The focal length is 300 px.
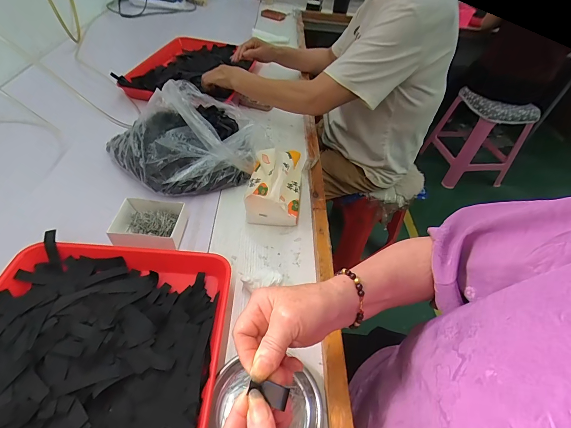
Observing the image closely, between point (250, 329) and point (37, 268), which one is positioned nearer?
point (250, 329)

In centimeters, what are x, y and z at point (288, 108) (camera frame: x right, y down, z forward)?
(0.8, -24.5, 70.7)

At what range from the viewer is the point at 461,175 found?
1.577 m

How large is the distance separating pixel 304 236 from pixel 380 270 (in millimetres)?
218

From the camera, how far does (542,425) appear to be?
7.20 inches

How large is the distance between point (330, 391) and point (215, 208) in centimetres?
35.2

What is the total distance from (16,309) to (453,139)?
2023mm

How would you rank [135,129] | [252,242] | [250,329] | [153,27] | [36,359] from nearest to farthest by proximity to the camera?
[250,329] < [36,359] < [252,242] < [135,129] < [153,27]

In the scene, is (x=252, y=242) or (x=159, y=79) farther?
(x=159, y=79)

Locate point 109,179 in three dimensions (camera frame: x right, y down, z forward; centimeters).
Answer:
(-33.6, -6.5, 57.6)

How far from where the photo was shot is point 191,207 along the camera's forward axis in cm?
55.8

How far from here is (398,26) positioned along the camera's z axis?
57.7cm

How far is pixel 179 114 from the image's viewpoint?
58.1cm

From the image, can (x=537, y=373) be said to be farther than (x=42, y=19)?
No

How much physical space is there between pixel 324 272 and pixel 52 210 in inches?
18.70

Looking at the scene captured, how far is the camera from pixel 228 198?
586mm

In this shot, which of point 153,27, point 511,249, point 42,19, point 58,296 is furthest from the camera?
point 153,27

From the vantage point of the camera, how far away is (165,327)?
0.390m

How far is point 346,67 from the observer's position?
611 mm

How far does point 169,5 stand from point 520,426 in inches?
66.18

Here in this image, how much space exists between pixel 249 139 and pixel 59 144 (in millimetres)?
385

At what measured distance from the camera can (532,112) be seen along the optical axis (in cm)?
135.9

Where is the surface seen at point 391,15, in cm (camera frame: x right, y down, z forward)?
(19.5, -36.5, 55.5)
